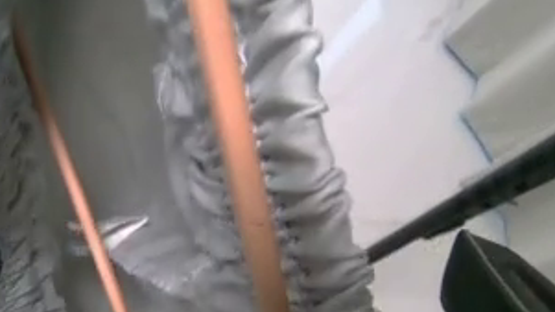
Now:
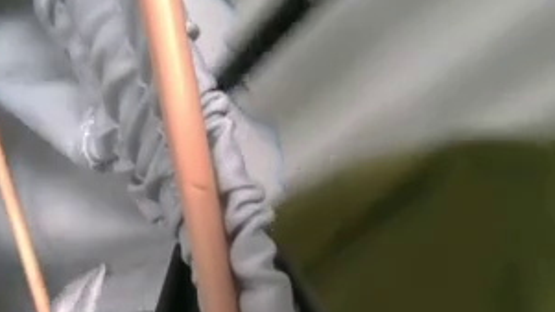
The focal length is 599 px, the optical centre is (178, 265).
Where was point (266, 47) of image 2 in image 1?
out of view
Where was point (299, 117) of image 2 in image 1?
[549, 211]
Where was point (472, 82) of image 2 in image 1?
out of view
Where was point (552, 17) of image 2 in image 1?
out of view
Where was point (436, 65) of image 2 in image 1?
out of view
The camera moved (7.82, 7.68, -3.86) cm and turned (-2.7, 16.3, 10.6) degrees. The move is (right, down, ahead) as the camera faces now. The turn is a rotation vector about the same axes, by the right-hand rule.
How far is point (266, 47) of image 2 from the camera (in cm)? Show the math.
Match in image 1: out of view, so can't triangulate
Depth by eye ~ 68.1 cm
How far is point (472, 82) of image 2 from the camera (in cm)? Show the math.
Match in image 1: out of view, so can't triangulate
Depth by eye ~ 109.9 cm
